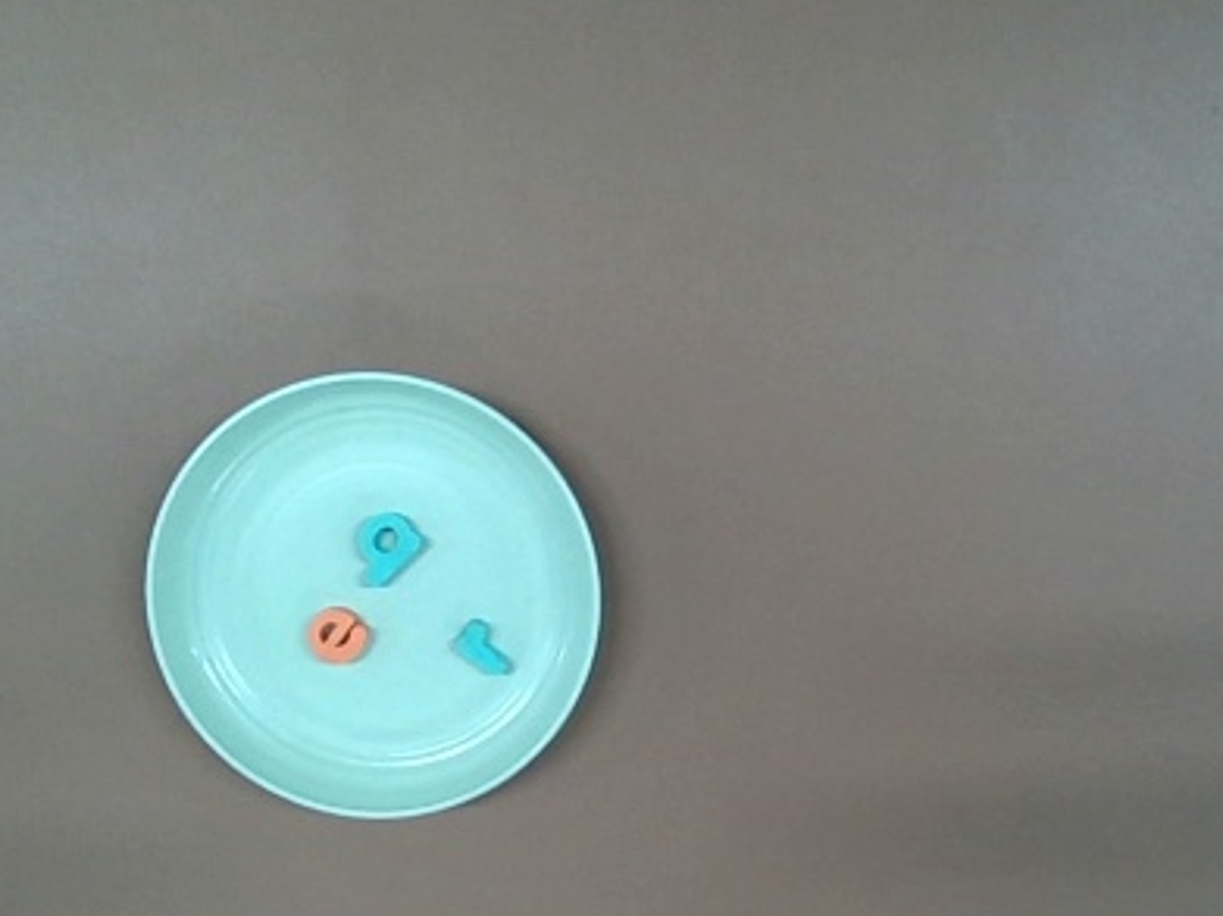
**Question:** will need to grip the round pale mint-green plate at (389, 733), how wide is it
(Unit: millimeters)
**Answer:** 198 mm or so.

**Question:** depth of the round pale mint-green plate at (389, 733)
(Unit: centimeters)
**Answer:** I'd say 56 cm.

